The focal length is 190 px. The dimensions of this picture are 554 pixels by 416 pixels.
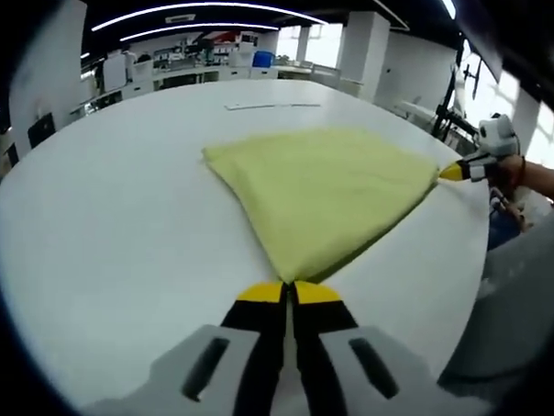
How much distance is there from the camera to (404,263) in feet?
0.498

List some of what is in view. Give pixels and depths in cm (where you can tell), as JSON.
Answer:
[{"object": "white table", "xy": [104, 232]}, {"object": "yellow garment", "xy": [324, 186], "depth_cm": 21.3}]

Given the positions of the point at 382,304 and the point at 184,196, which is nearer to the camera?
the point at 382,304

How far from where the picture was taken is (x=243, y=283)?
13.3 cm

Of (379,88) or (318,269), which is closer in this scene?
(318,269)

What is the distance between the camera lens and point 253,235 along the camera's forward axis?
166 mm

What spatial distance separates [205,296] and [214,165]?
0.164 metres

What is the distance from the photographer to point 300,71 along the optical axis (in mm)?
2494

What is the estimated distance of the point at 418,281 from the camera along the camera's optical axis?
0.136 meters

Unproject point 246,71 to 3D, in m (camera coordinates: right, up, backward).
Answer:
(-0.403, 1.677, -1.947)

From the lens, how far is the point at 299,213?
0.179 metres

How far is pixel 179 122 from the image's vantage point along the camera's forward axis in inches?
14.20

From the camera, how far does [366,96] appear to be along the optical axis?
141.35 inches

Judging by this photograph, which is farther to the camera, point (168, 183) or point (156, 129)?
point (156, 129)

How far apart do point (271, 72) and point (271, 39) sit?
17.672 ft

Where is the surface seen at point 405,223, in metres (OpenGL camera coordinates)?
(0.150, -0.019, -0.191)

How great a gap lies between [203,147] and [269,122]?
16.2 cm

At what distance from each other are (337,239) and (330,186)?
0.246ft
